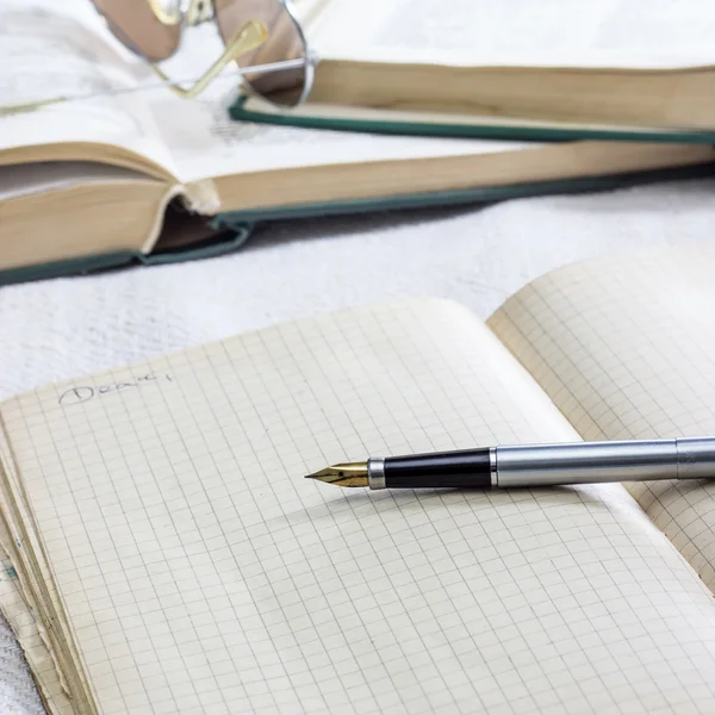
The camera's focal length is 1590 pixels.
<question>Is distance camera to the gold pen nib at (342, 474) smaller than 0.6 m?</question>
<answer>Yep</answer>
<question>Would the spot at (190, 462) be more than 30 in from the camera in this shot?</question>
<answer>Nope</answer>
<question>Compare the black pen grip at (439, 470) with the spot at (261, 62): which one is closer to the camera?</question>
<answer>Should be the black pen grip at (439, 470).</answer>
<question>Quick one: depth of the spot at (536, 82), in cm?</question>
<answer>68.0 cm.</answer>
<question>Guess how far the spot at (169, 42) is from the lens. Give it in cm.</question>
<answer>Around 72.6 cm.</answer>
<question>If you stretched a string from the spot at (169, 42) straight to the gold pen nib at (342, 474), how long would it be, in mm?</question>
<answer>My estimate is 310 mm.</answer>
